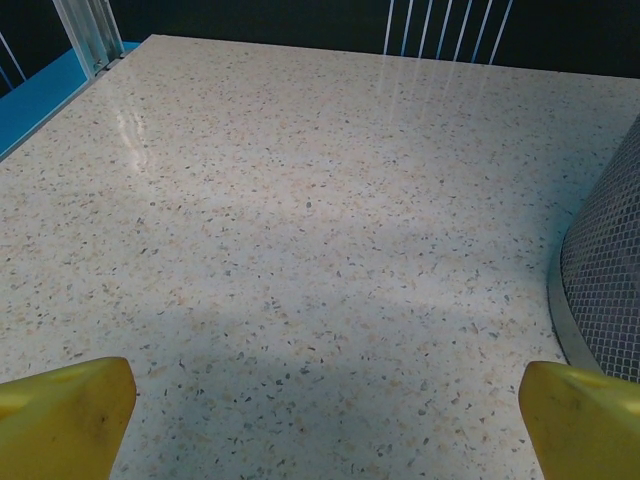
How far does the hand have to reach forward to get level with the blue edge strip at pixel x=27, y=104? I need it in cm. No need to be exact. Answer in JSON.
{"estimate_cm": 29}
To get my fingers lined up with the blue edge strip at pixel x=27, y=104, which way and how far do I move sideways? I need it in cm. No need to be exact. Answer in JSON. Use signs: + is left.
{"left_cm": 27}
